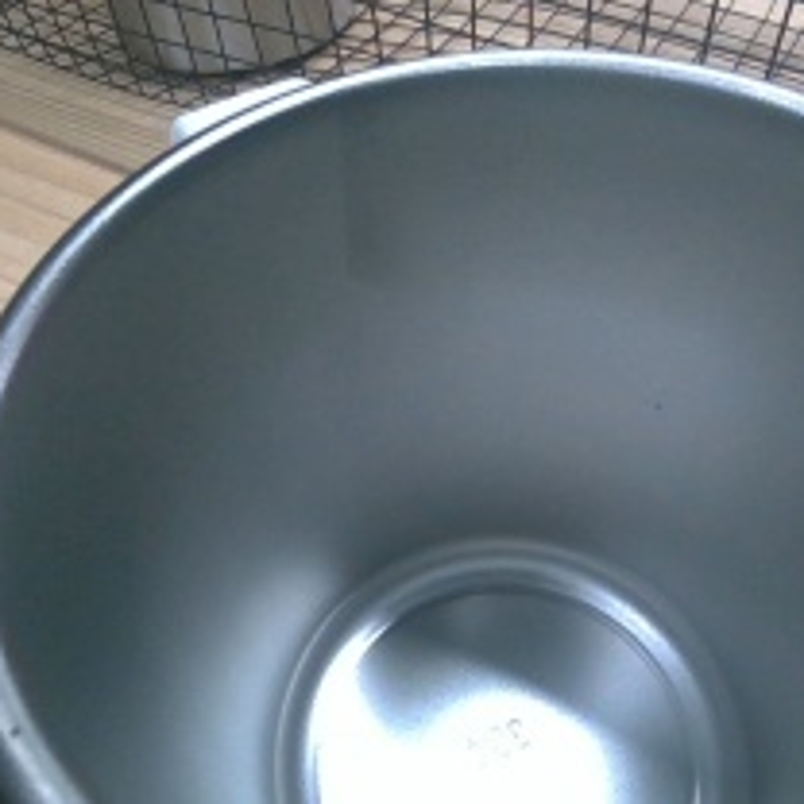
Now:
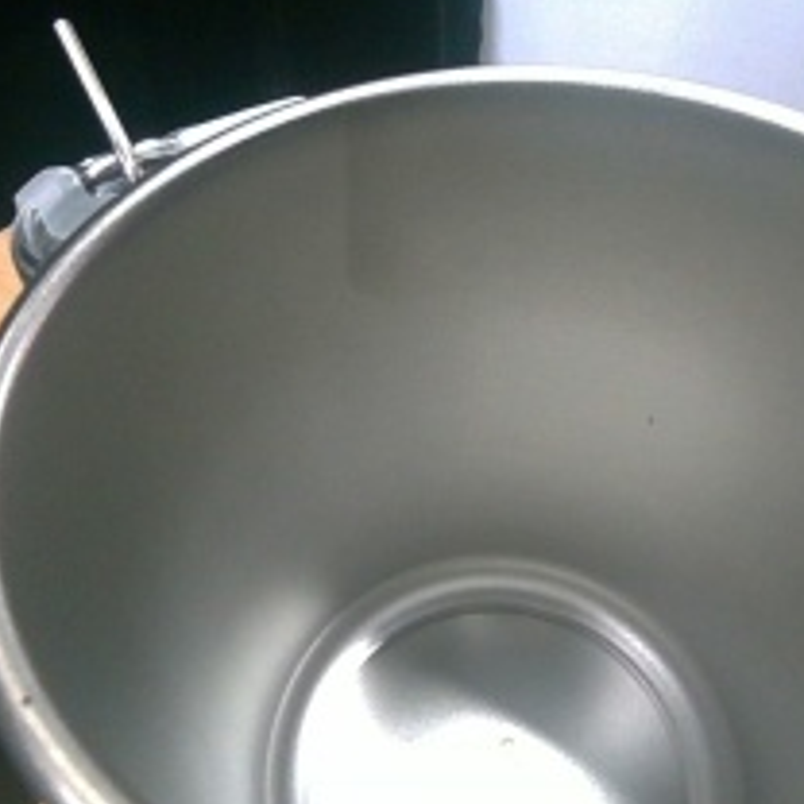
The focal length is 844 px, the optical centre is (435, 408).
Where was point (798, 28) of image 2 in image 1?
out of view
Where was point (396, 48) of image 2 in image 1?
out of view
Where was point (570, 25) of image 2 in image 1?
out of view
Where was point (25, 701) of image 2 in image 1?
on the gripper
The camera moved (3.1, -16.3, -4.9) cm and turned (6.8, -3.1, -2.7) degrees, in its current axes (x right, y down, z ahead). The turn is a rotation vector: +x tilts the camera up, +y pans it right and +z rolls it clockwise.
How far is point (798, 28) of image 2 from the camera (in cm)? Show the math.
Same point in image 1: out of view, so can't triangulate
Estimated depth ≈ 155.7 cm
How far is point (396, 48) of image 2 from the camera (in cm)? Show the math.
Same point in image 1: out of view, so can't triangulate
Estimated depth ≈ 154.9 cm
